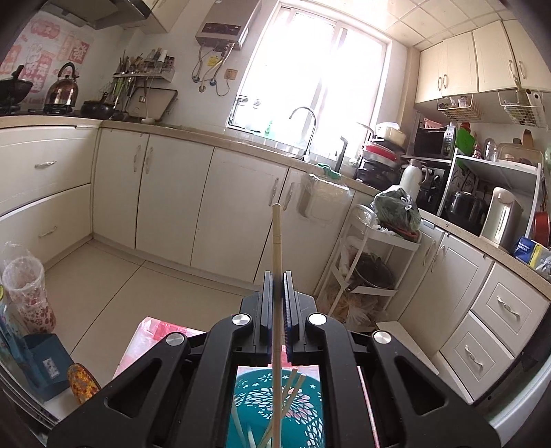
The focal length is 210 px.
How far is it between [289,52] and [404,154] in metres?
1.207

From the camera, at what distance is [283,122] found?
146.0 centimetres

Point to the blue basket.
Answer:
[254,412]

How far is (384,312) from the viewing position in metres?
1.011

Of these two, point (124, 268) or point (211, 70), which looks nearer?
point (124, 268)

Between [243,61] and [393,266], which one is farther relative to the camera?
[243,61]

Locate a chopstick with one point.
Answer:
[277, 248]

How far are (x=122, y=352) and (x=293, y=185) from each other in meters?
1.071

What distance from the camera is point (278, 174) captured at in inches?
39.30

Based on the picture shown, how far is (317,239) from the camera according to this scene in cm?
111.0

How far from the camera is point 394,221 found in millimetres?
834

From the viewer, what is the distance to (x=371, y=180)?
1358 mm

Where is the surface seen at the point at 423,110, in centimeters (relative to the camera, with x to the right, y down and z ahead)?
(126.8, -95.6, 126.4)

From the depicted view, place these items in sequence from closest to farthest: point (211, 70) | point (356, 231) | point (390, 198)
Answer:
point (390, 198)
point (356, 231)
point (211, 70)

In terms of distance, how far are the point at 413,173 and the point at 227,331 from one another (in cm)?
135.3

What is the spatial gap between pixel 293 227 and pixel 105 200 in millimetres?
1121

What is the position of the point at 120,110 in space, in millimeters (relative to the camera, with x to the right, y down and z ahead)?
(-1148, -845, 1101)

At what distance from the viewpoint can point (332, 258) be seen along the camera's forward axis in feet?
3.734

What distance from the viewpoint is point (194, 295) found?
3.374 ft
